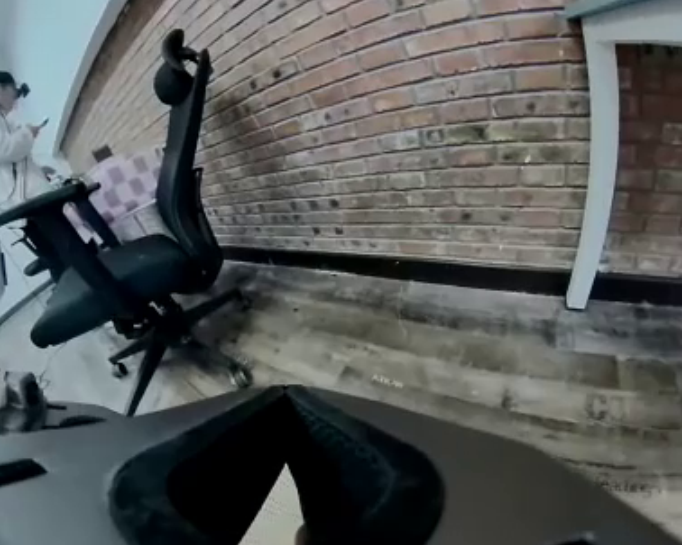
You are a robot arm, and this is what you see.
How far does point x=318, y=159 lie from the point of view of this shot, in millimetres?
Roughly 865 millimetres.
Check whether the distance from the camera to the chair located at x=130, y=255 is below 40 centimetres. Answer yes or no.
no
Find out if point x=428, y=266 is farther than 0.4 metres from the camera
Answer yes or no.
yes
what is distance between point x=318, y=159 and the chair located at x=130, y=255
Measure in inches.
Roughly 28.4 inches in a straight line.
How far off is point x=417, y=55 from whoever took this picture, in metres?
Somewhere near 0.553 metres.
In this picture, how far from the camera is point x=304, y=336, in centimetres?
It's about 91.4 centimetres away.
